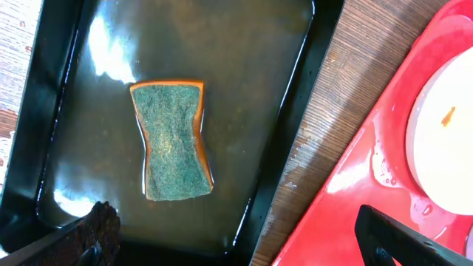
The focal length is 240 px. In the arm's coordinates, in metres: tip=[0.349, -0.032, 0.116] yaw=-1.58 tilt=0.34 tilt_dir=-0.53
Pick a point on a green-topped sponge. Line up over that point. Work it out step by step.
Green-topped sponge: at (172, 140)
Going straight down, the gripper lands at: (212, 148)
Gap right in the picture ≈ -0.032 m
Gap up in the picture ≈ 0.014 m
Picture right, in the arm's axes = (cos(yaw), sin(yaw)) = (cos(-1.58), sin(-1.58)) = (-0.009, -1.000)
Picture up, in the arm's axes = (-sin(yaw), cos(yaw)) = (1.000, -0.009)
Move = gap right × picture right + gap up × picture up = -0.032 × (-0.009, -1.000) + 0.014 × (1.000, -0.009) = (0.014, 0.032) m
Target = tip + move = (0.349, -0.032) + (0.014, 0.032) = (0.363, 0.000) m
Length of the move = √(0.014² + 0.032²) = 0.035 m
Lined up already (within 0.02 m)? 0.035 ≥ 0.02, so no
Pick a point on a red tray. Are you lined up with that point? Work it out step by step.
Red tray: at (347, 199)
Going straight down, the gripper lands at: (212, 148)
Gap right in the picture ≈ 0.142 m
Gap up in the picture ≈ -0.060 m
Picture right, in the arm's axes = (cos(yaw), sin(yaw)) = (cos(-1.58), sin(-1.58)) = (-0.009, -1.000)
Picture up, in the arm's axes = (-sin(yaw), cos(yaw)) = (1.000, -0.009)
Move = gap right × picture right + gap up × picture up = 0.142 × (-0.009, -1.000) + (-0.060) × (1.000, -0.009) = (-0.061, -0.141) m
Target = tip + move = (0.349, -0.032) + (-0.061, -0.141) = (0.288, -0.173) m
Length of the move = √((-0.061)² + (-0.141)²) = 0.154 m
Lined up (within 0.02 m)? 0.154 ≥ 0.02, so no
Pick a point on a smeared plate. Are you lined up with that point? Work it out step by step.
Smeared plate: at (451, 148)
Going straight down, the gripper lands at: (212, 148)
Gap right in the picture ≈ 0.261 m
Gap up in the picture ≈ -0.008 m
Picture right, in the arm's axes = (cos(yaw), sin(yaw)) = (cos(-1.58), sin(-1.58)) = (-0.009, -1.000)
Picture up, in the arm's axes = (-sin(yaw), cos(yaw)) = (1.000, -0.009)
Move = gap right × picture right + gap up × picture up = 0.261 × (-0.009, -1.000) + (-0.008) × (1.000, -0.009) = (-0.010, -0.261) m
Target = tip + move = (0.349, -0.032) + (-0.010, -0.261) = (0.339, -0.293) m
Length of the move = √((-0.010)² + (-0.261)²) = 0.261 m
Lined up (within 0.02 m)? 0.261 ≥ 0.02, so no
